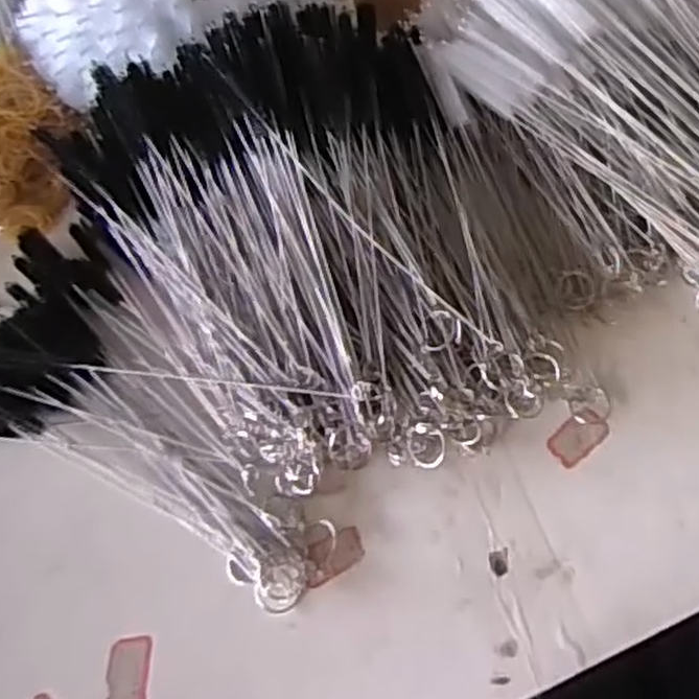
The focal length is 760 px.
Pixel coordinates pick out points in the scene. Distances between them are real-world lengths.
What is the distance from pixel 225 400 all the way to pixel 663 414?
264 mm

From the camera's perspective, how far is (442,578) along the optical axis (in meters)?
0.45

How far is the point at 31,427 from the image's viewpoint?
0.55 meters

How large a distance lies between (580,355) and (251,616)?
240 mm

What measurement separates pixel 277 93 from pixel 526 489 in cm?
30.5

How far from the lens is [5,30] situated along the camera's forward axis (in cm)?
61.0

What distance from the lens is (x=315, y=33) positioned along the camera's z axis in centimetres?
53.9

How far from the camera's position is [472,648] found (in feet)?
1.42

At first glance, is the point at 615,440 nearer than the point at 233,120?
Yes

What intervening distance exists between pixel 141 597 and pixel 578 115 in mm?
410

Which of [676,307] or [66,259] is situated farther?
[66,259]

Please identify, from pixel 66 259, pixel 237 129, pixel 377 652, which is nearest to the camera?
pixel 377 652

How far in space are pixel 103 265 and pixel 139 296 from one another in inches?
2.26

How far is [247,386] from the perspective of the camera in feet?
1.59

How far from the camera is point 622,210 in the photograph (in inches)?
19.50

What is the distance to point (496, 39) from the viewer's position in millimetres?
528

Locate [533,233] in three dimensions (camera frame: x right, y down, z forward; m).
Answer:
(0.128, -0.081, 0.513)

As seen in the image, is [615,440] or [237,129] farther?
[237,129]

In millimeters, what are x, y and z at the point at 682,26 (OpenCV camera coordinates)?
(238, -229, 486)

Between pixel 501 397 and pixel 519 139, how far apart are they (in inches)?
8.06

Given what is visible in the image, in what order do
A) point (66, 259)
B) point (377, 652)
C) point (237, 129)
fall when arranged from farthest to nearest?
point (66, 259) → point (237, 129) → point (377, 652)

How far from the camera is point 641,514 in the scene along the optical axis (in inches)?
17.06

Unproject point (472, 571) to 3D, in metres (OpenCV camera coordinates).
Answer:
(0.071, 0.117, 0.450)
